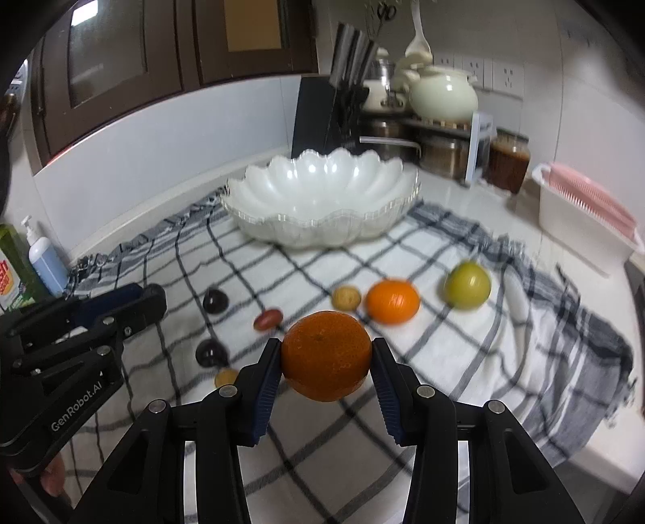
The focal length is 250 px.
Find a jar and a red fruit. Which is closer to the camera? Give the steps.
Jar: at (505, 160), depth ~ 38.7 cm
Red fruit: at (268, 318), depth ~ 21.9 cm
Depths: 21.9 < 38.7
Answer: red fruit
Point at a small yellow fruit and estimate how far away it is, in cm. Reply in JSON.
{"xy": [345, 297], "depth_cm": 22.2}
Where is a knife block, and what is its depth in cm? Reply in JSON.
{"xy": [318, 112], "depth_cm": 41.1}
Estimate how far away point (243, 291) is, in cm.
26.3
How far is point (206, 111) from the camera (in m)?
0.38
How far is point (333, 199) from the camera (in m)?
0.40
